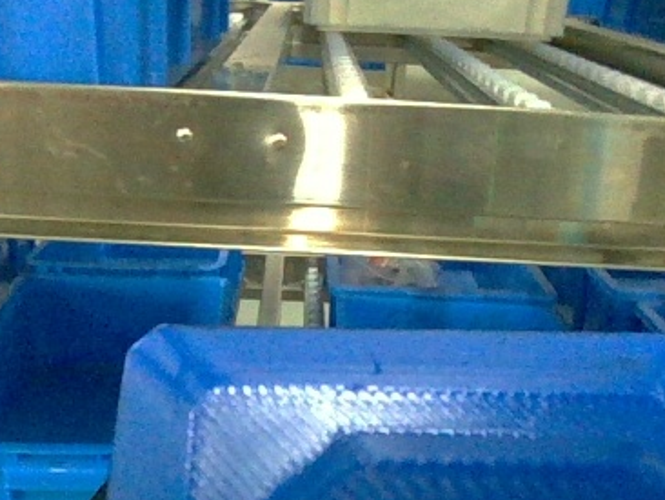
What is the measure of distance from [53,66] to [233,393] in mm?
406

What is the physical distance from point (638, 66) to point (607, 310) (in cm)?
42.7

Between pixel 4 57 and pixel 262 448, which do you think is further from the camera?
pixel 4 57

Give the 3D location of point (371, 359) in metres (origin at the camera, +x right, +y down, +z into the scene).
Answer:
(0.004, 0.011, 0.076)

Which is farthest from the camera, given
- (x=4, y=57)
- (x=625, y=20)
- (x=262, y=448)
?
(x=625, y=20)

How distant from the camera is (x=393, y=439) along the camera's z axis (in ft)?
0.232

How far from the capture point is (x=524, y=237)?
47.1 cm

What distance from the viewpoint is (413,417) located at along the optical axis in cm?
7.2

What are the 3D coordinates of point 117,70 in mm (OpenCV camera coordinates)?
(-128, -107, 432)

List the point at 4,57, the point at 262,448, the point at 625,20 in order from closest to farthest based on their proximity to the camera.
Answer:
the point at 262,448, the point at 4,57, the point at 625,20

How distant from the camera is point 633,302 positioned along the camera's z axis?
1128 millimetres

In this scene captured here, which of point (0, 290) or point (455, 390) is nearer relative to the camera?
point (455, 390)

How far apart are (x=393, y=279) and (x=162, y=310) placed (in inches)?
15.22

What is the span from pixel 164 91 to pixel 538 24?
0.788 m

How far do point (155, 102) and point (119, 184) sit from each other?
0.056 m

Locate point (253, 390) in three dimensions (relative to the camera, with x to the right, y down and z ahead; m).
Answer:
(-0.008, 0.014, 0.074)

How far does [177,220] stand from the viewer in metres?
0.454

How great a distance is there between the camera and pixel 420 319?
109.6 centimetres

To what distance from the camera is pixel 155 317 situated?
3.661 feet

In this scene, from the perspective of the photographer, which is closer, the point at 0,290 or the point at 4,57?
the point at 4,57

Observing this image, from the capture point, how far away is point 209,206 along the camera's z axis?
0.452 meters

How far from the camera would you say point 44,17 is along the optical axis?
41.7 cm

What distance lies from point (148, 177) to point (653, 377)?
39.9 centimetres
